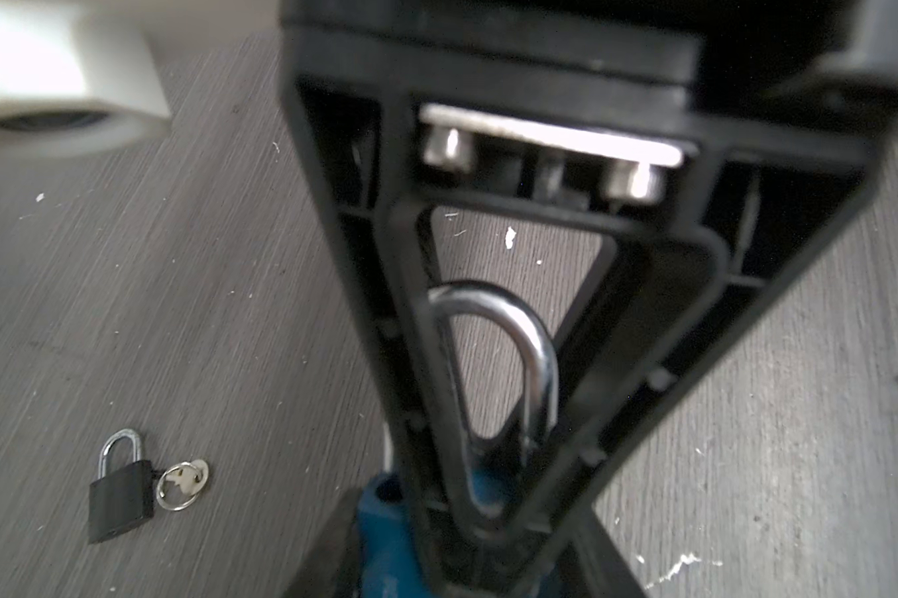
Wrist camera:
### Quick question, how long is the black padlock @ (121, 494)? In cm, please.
5.5 cm

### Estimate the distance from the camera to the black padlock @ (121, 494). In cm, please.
23.5 cm

